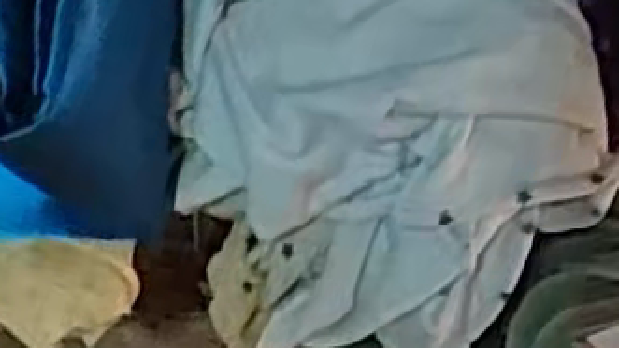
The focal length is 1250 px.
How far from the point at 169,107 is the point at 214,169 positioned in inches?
1.27

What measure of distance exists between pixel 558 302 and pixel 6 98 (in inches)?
16.20

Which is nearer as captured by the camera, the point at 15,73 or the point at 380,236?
the point at 15,73

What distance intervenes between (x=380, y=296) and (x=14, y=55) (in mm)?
197

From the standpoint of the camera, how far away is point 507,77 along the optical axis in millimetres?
497

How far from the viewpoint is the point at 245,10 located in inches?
20.39

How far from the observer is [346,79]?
0.502 m

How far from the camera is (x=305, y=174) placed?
1.690ft

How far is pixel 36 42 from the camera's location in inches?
17.72

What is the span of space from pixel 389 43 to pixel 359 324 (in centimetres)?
13.3

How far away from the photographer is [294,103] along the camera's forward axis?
1.660 feet

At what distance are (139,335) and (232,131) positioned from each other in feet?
0.940

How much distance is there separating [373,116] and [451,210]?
5.3cm

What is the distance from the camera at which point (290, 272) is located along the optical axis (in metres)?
0.557

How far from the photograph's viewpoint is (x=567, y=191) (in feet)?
1.696

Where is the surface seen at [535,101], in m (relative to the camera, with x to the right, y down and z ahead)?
(0.092, -0.029, 0.504)

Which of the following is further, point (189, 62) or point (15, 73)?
point (189, 62)

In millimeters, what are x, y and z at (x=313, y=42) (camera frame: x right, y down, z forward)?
(2, -54, 510)

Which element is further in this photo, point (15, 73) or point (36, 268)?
point (36, 268)

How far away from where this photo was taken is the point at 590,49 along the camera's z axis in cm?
53.9

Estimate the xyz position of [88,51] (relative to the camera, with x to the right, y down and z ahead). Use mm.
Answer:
(-76, -42, 434)
